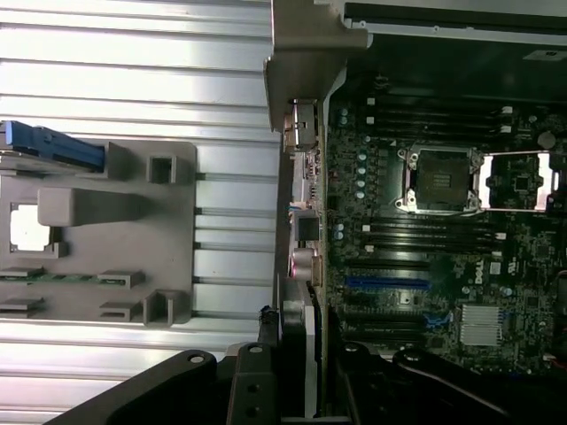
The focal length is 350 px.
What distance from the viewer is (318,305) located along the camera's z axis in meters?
0.127

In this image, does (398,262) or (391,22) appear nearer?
(391,22)

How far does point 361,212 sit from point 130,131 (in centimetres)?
27.4

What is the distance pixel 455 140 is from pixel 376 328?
0.225 meters

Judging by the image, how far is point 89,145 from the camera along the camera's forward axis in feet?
1.067

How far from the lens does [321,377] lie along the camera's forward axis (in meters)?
0.114

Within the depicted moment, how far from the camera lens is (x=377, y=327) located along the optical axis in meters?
0.385

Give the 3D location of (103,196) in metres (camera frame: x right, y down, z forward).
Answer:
(-0.155, -0.018, 0.299)

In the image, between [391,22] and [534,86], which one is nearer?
[391,22]

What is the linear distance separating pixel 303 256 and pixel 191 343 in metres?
0.310

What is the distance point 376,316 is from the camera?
0.385m

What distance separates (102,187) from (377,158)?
306 mm

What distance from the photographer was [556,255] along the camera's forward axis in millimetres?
386

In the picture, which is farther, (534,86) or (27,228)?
(27,228)

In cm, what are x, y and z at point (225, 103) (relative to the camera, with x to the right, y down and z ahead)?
(-6.5, -12.8, 39.4)

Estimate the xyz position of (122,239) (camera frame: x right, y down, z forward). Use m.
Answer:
(-0.179, 0.026, 0.389)

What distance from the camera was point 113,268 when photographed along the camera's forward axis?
1.278 feet

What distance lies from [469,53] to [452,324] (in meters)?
0.278

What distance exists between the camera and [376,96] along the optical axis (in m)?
0.372

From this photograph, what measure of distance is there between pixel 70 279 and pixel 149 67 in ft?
0.819

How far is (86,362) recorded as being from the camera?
396 mm

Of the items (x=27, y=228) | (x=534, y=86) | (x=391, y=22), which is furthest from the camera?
(x=27, y=228)

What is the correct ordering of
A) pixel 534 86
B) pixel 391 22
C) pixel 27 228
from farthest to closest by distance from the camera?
pixel 27 228
pixel 534 86
pixel 391 22
